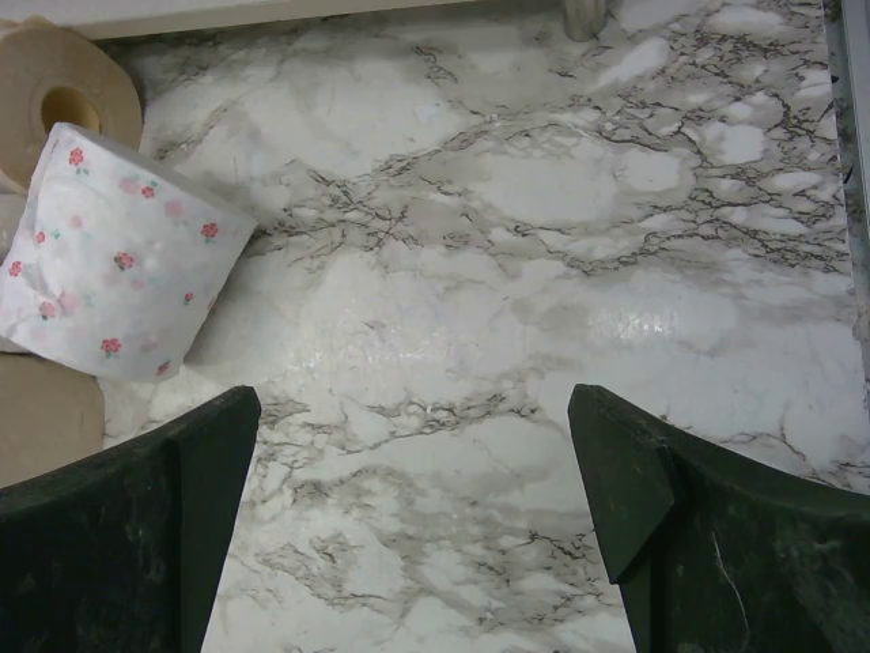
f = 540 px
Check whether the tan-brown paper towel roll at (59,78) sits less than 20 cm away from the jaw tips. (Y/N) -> N
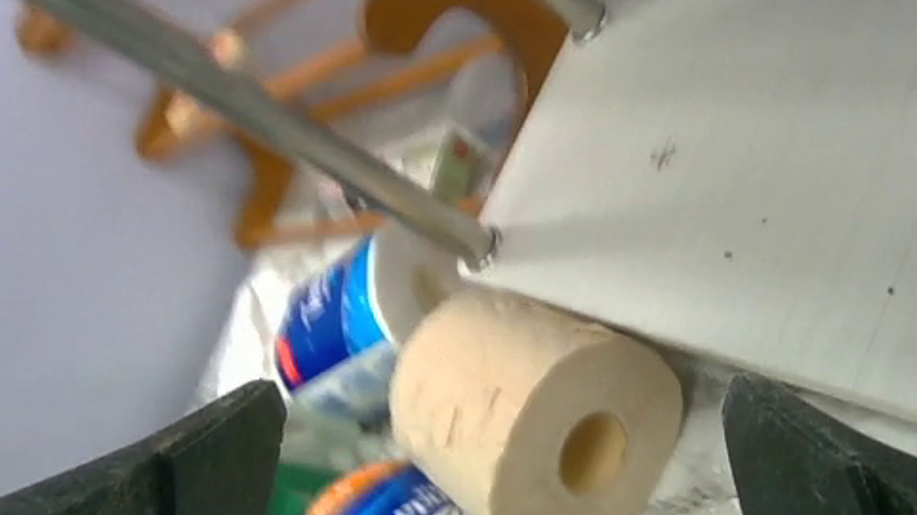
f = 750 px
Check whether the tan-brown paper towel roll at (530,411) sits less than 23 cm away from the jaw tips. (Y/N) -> Y
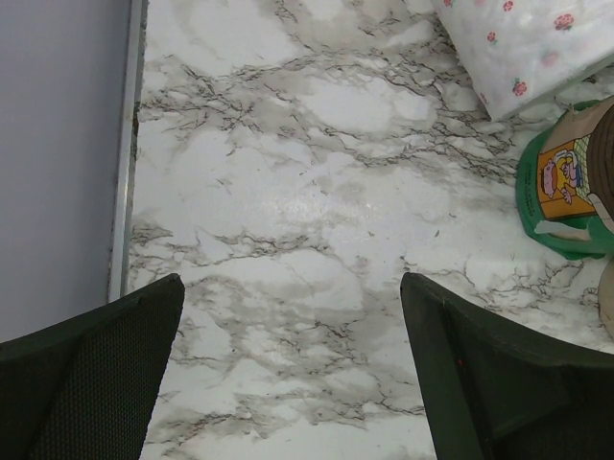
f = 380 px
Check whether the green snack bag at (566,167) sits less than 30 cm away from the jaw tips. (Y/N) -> Y
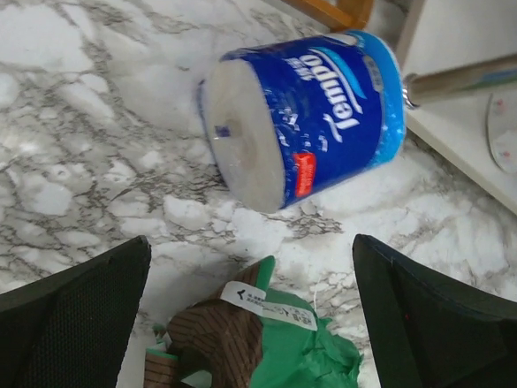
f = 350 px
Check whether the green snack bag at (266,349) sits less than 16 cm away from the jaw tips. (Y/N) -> Y
